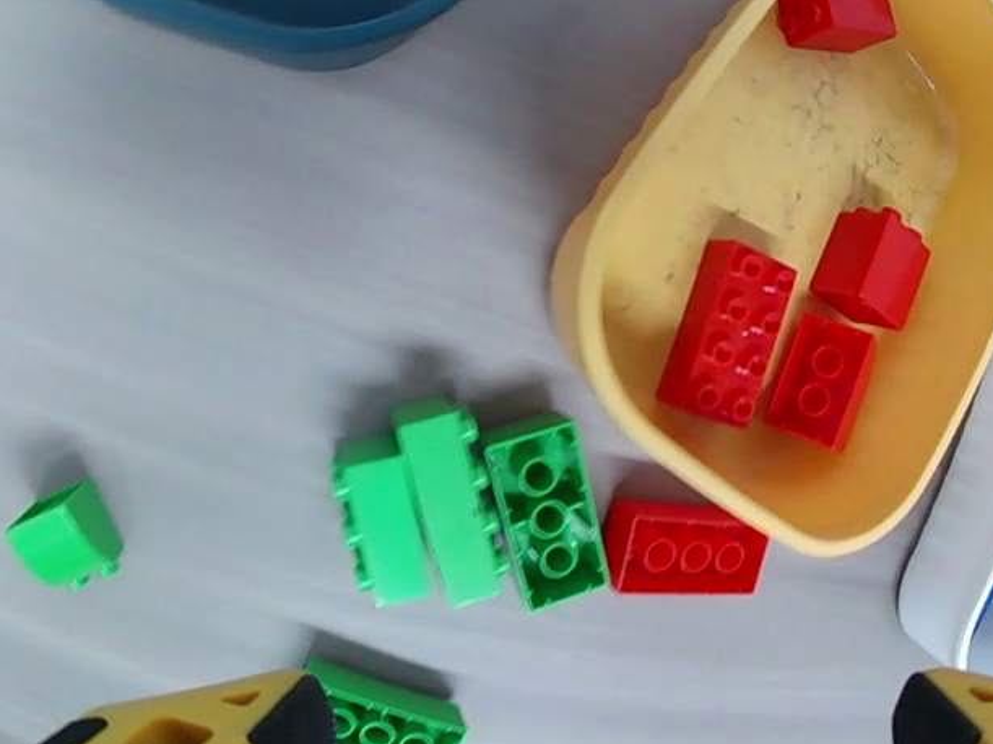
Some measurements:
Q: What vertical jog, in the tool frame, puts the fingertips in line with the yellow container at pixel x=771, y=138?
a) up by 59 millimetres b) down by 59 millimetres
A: a
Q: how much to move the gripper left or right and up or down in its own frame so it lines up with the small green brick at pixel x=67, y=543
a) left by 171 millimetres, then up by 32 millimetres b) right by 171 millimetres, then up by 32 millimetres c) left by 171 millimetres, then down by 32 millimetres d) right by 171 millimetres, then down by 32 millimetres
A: c
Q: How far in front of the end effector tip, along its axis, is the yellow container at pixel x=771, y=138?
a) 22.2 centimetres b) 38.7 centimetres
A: a
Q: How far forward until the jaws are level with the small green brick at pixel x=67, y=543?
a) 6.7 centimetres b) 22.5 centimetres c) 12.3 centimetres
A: a
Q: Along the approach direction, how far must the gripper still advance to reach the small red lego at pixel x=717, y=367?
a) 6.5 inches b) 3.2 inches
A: a
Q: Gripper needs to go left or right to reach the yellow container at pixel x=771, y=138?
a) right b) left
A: a
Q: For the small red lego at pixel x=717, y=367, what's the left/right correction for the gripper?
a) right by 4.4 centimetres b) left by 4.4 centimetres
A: a
